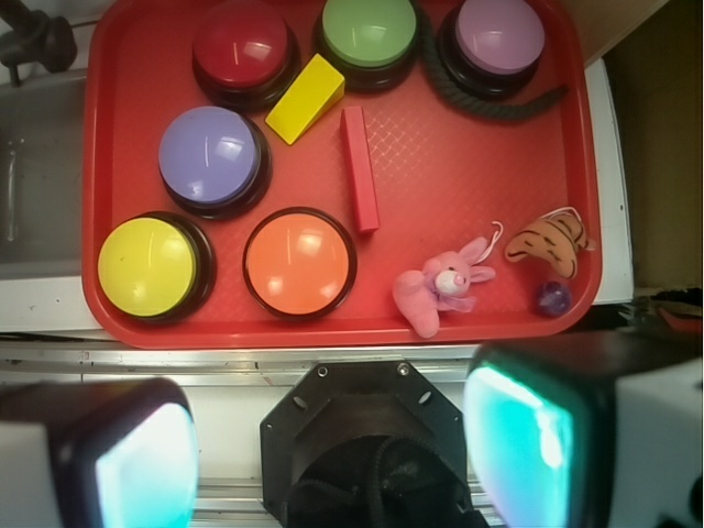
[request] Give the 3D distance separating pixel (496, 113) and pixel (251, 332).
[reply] About 0.256 m apart.
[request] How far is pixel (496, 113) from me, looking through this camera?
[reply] The camera is 0.281 m from pixel (496, 113).
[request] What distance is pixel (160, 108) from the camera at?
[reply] Roughly 0.294 m from the viewpoint.
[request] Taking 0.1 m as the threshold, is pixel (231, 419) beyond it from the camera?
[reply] yes
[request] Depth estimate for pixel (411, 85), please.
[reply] Roughly 0.292 m.
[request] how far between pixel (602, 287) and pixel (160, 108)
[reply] Straight line: 0.396 m.
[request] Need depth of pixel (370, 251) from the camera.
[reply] Looks like 0.284 m.
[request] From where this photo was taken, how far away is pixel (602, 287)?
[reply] Maybe 0.288 m.
